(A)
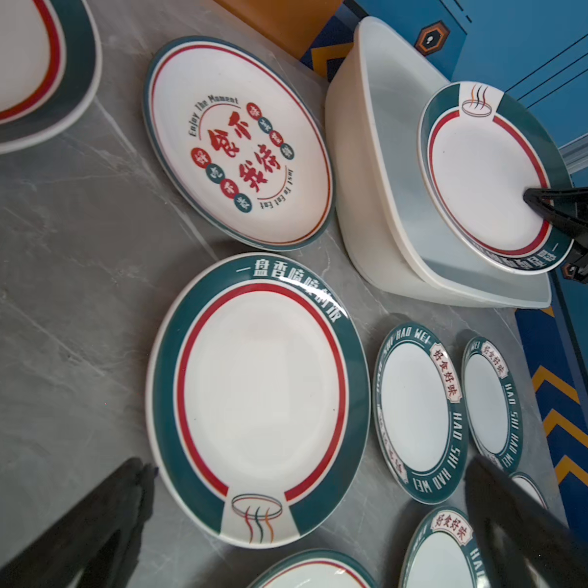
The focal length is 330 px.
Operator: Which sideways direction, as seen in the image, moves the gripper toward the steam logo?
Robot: right
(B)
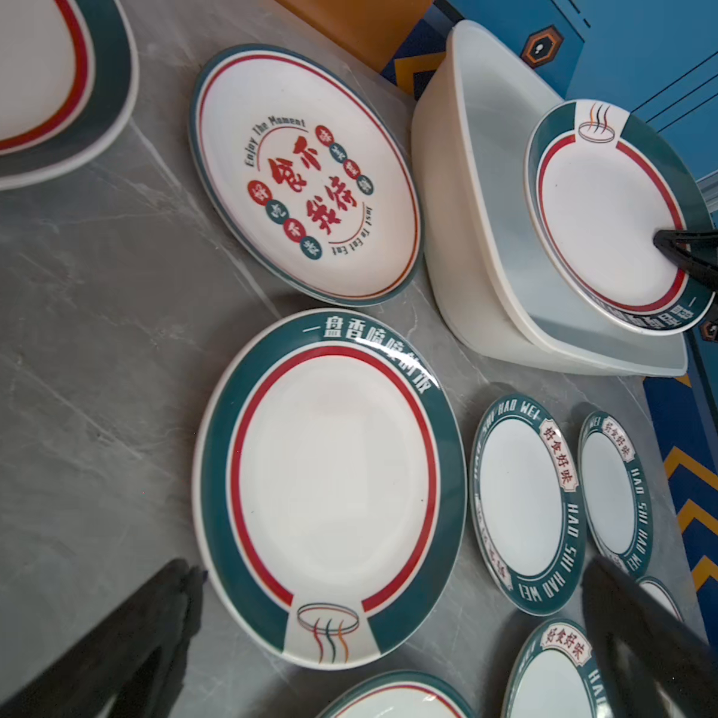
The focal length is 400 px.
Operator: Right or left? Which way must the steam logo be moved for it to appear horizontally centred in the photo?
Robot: left
